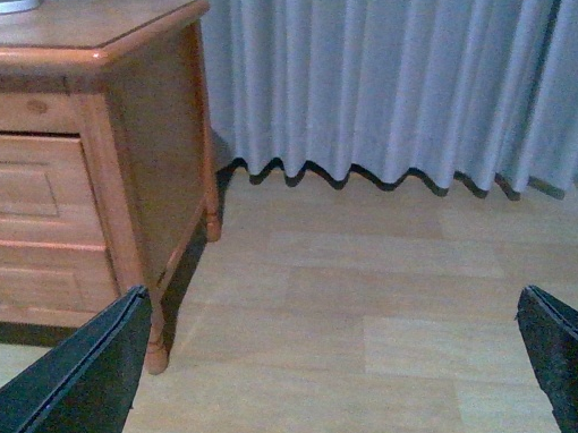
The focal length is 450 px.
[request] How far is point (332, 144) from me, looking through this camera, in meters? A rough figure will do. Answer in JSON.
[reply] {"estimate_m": 1.07}
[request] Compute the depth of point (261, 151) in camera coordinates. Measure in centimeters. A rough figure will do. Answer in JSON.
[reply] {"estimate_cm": 109}
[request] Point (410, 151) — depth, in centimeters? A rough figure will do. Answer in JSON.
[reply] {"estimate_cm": 107}
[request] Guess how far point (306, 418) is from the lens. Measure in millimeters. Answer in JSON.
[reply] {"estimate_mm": 656}
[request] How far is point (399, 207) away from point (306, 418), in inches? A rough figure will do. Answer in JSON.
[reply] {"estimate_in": 25}
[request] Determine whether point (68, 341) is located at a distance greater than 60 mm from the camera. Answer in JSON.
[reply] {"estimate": true}
